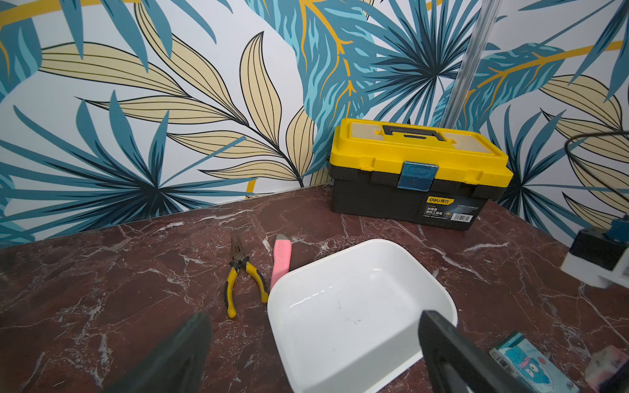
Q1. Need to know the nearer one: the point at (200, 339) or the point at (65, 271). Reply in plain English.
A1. I'd say the point at (200, 339).

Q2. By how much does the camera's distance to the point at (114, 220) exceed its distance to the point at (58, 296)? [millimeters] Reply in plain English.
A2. It's 145 mm farther away.

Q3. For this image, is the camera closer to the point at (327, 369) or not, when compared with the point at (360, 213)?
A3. yes

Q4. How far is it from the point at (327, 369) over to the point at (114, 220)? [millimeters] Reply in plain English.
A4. Close to 531 mm.

